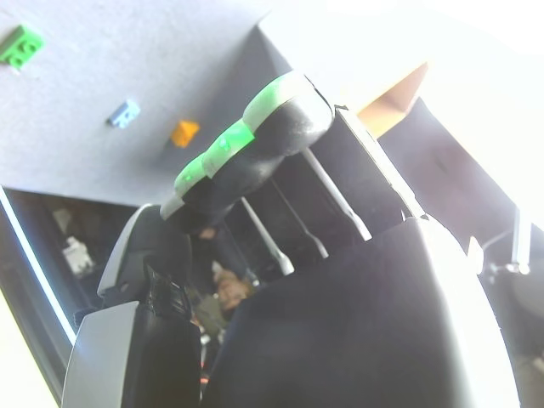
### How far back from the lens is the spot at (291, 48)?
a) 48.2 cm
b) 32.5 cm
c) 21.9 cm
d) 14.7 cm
b

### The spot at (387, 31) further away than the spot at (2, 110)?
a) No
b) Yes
b

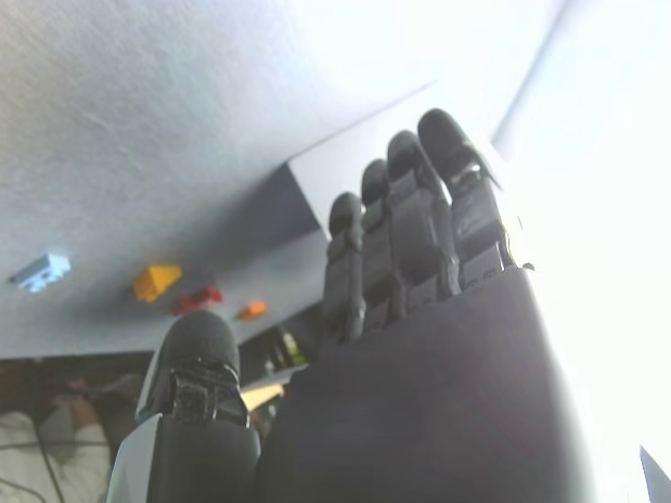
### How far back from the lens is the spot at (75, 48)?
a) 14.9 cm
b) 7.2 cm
a

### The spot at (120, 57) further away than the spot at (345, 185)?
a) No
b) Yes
a

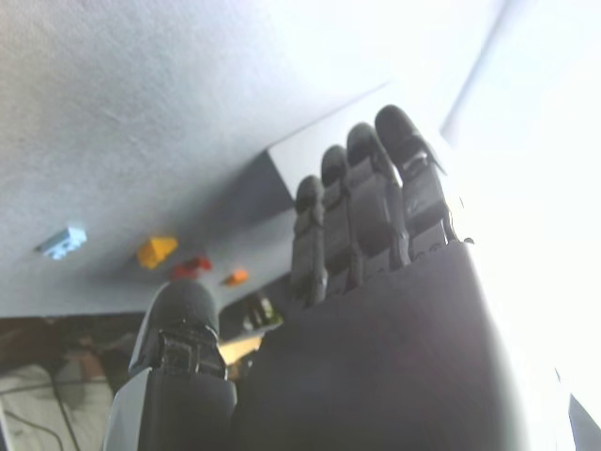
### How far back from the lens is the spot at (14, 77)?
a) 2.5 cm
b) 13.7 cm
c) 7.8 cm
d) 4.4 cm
b

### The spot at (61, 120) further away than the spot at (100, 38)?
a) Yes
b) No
a

